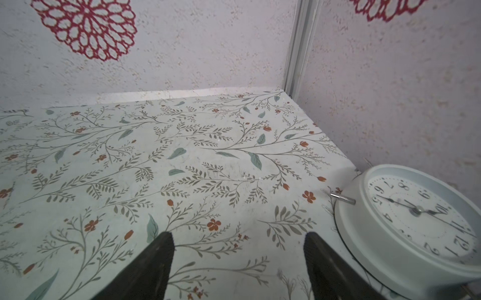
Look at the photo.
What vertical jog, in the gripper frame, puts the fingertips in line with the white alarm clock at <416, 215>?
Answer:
Down by 3.9 cm
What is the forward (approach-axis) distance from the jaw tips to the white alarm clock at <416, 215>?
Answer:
About 5.5 cm
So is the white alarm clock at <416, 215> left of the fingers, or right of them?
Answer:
Right
